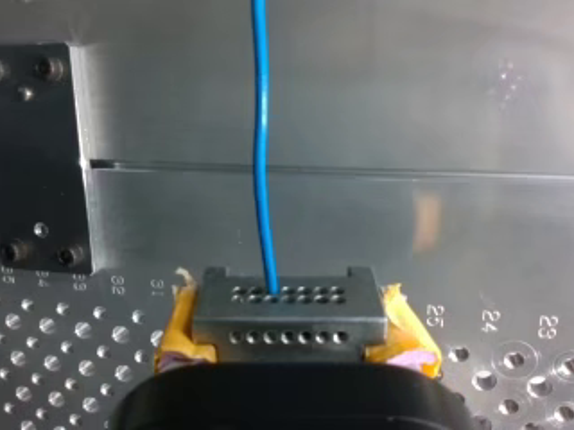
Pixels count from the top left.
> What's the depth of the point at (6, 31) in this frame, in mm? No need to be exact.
231 mm
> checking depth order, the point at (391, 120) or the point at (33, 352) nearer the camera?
The point at (391, 120)
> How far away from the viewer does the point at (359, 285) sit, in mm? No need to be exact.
122 mm
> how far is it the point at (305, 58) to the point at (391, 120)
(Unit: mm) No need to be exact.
39 mm
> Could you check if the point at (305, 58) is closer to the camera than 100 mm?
No
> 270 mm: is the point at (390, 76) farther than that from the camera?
No
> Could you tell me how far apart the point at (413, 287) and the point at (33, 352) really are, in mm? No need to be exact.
189 mm
